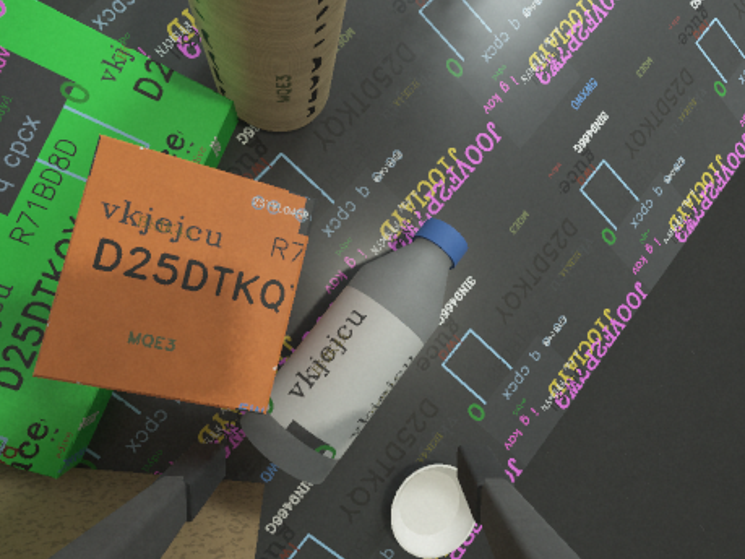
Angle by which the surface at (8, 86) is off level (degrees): 0°
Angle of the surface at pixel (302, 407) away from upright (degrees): 68°
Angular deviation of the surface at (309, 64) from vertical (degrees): 0°
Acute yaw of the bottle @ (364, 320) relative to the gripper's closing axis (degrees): 52°
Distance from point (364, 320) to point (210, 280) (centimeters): 9.8 cm
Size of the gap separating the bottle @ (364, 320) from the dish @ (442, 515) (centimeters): 5.0 cm
